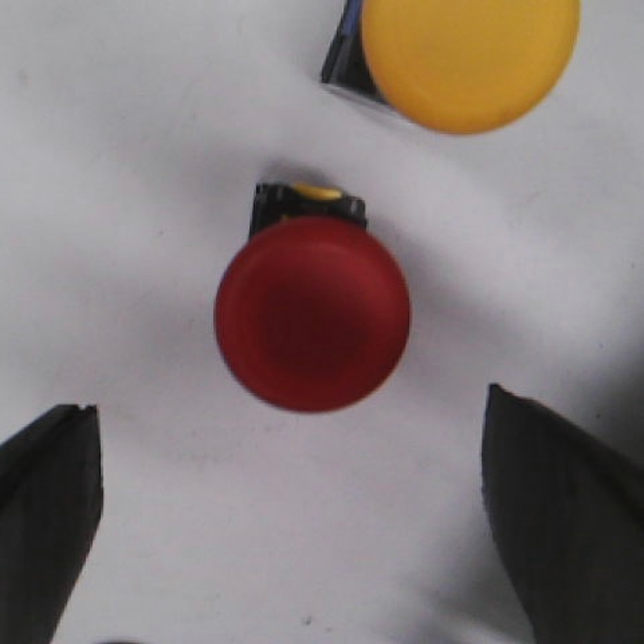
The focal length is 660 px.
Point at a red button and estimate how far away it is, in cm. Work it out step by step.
Pixel: (311, 313)
Opposite edges: (227, 267), (408, 337)
Span in pixels = sqrt((408 - 227)**2 + (337 - 267)**2) = 194 px
True span ~ 3.8 cm
Distance from the camera = focal length * true span / span in pixels = 660 * 3.8 / 194 = 12.9 cm
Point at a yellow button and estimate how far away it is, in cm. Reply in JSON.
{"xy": [470, 57], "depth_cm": 11.8}
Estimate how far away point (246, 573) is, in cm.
22.5
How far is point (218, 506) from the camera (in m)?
0.219
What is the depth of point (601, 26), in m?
0.189
